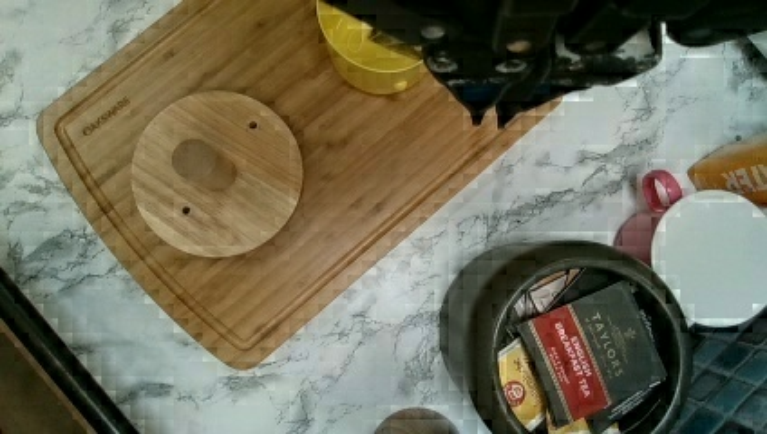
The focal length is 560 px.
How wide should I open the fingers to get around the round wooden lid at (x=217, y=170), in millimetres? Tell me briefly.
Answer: Around 140mm, I'd say.
